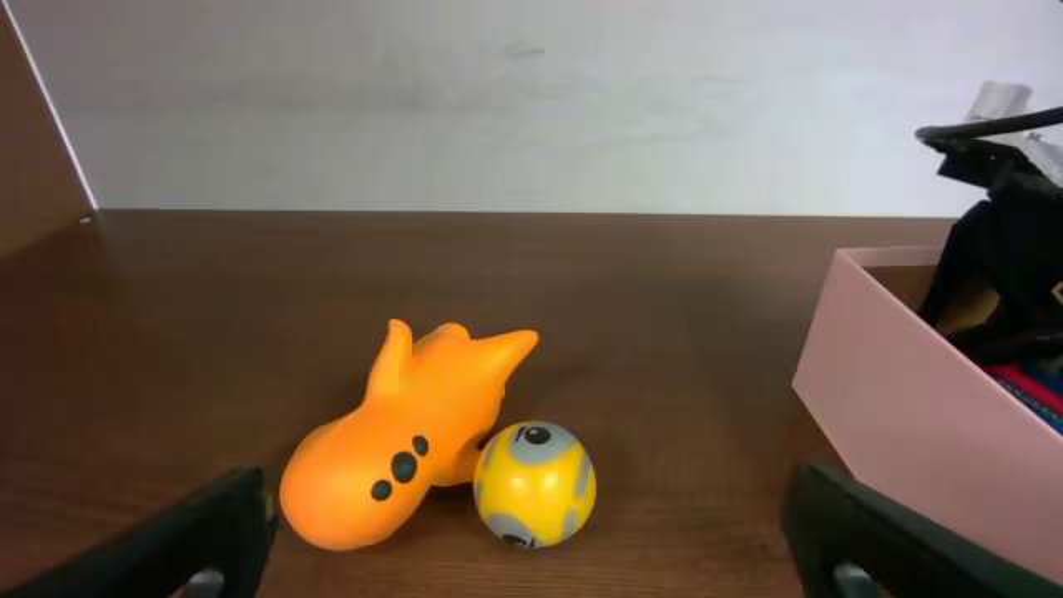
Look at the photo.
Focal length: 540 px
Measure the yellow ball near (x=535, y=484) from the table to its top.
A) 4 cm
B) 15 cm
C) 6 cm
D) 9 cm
C
